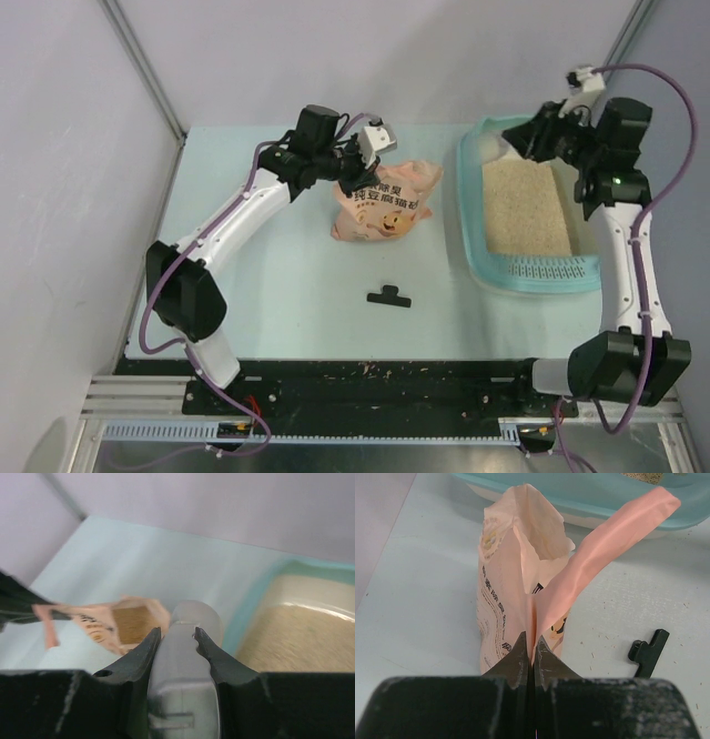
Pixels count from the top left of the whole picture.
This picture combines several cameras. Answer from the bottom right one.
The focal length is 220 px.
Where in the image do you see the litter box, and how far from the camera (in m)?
[593,503], 0.304 m

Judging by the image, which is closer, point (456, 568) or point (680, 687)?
point (680, 687)

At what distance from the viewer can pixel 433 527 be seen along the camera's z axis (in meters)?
0.45

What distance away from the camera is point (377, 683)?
16.25 inches

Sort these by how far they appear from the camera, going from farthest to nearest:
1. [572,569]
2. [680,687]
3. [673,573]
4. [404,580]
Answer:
[404,580] → [673,573] → [680,687] → [572,569]

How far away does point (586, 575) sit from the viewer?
99mm

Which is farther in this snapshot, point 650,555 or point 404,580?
point 404,580

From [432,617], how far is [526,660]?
14.84 inches

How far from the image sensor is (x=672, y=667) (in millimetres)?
348

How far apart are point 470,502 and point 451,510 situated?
1.72 inches

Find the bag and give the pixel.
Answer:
(502,584)

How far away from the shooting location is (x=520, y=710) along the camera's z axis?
2.13 inches

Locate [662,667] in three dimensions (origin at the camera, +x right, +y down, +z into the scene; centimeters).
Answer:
(20.9, 9.7, 35.0)

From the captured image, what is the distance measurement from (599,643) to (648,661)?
0.08m

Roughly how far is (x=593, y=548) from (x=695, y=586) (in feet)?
1.20

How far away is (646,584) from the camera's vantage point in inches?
14.71

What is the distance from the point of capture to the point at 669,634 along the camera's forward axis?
0.35 meters

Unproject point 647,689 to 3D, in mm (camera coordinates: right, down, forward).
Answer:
(18, 13, 33)

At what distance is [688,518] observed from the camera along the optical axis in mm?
289
